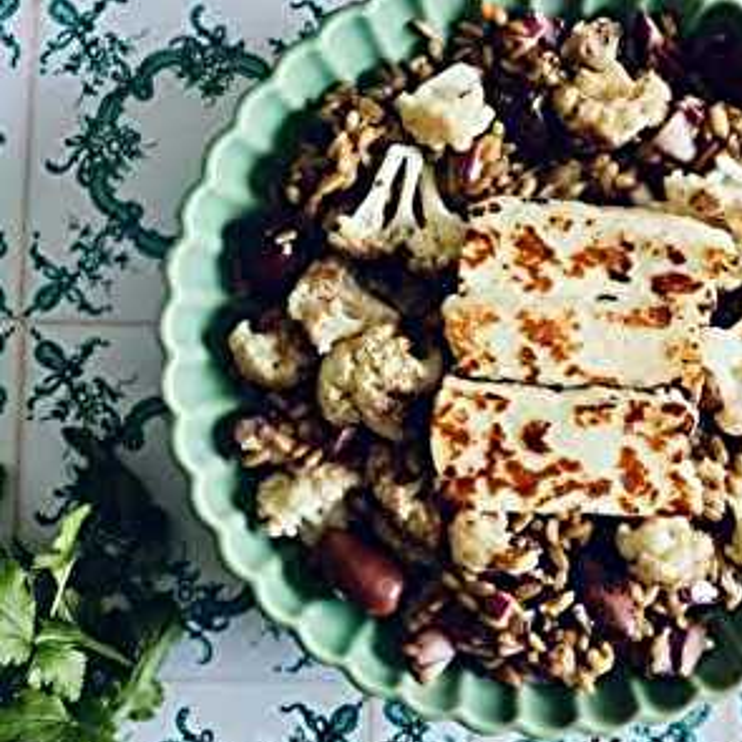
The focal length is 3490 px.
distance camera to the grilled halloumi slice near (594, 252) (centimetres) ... 95.5
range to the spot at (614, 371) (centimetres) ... 95.2
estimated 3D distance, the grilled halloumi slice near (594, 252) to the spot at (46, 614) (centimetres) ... 18.7
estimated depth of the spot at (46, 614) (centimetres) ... 98.3
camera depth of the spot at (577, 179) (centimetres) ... 97.9
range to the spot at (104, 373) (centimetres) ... 103.0
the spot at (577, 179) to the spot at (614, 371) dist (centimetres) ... 5.9
